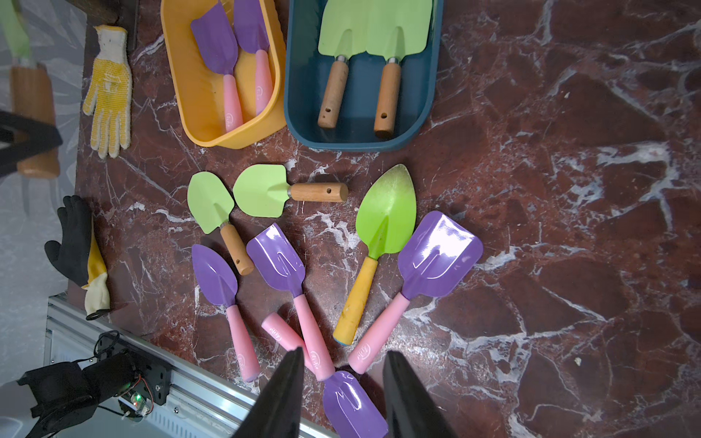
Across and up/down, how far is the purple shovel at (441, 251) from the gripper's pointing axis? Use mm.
Right 110mm / down 65mm.
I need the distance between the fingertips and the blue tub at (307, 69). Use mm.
326mm.
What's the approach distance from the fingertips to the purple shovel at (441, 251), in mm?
172mm.
